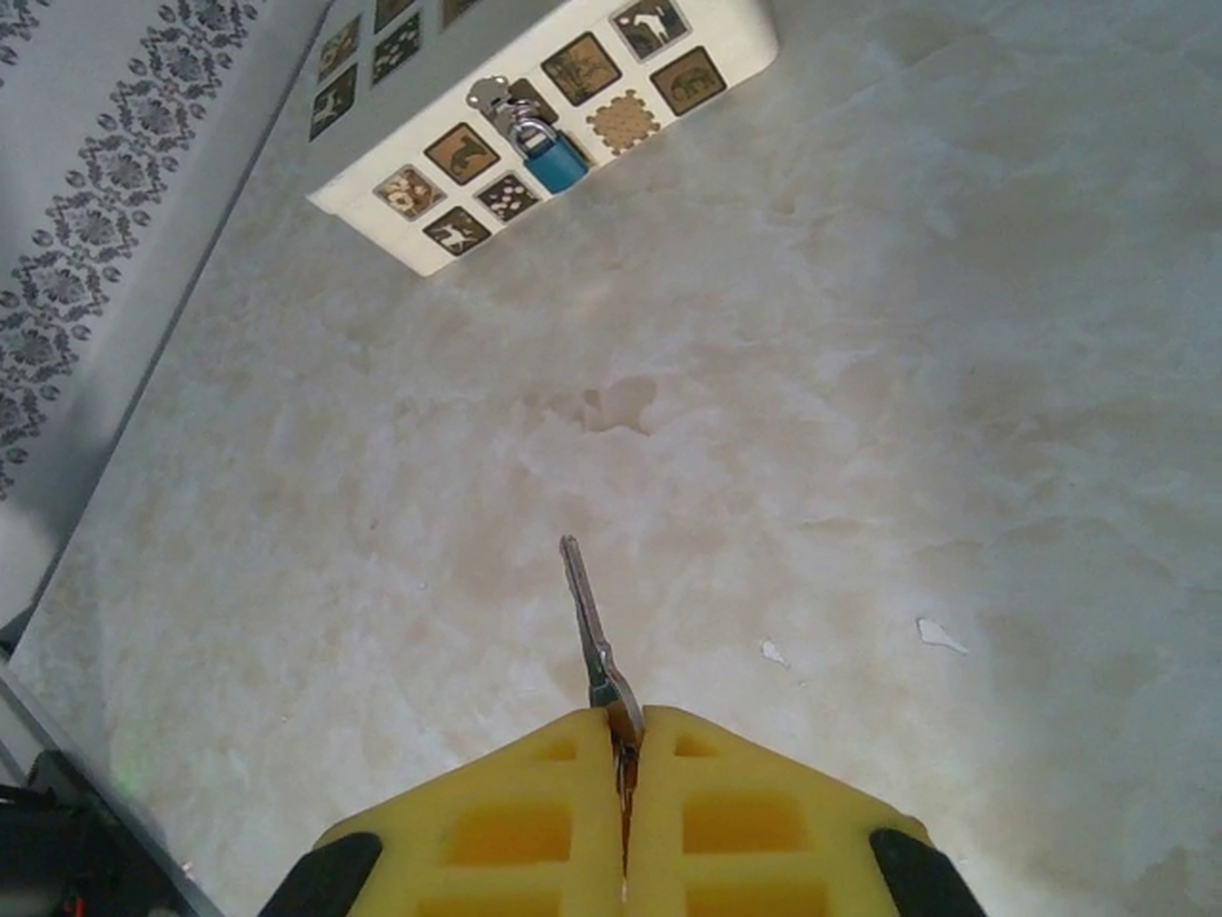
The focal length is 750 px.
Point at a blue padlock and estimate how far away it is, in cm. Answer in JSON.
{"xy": [554, 161], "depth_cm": 37.9}
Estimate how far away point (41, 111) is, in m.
0.624
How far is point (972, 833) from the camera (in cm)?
20.2
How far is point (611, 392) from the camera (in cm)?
33.5
